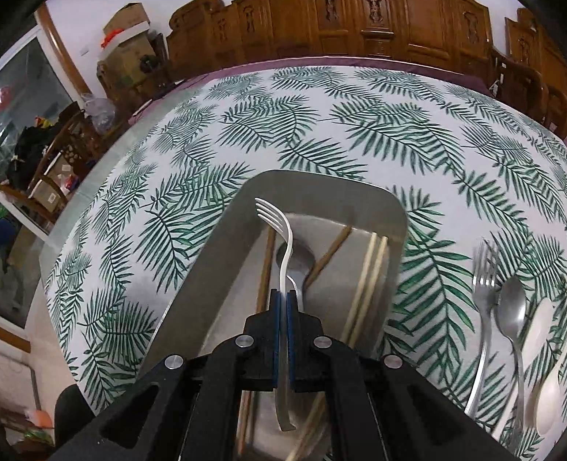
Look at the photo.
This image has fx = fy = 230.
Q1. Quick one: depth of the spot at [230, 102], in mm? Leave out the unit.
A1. 426

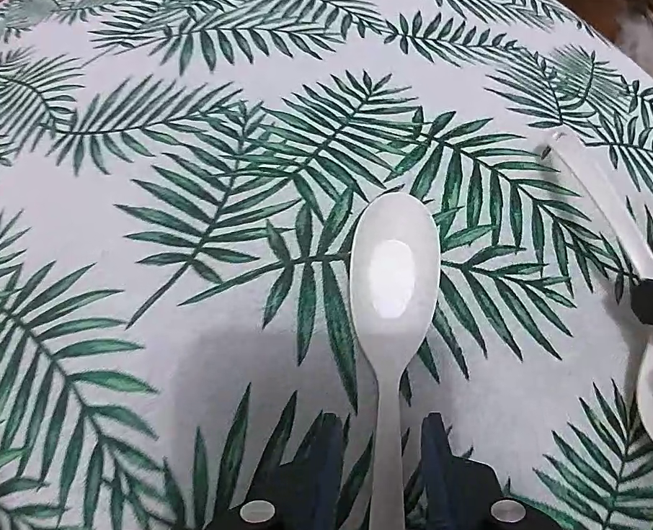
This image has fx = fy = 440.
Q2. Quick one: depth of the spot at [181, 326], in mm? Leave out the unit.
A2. 154

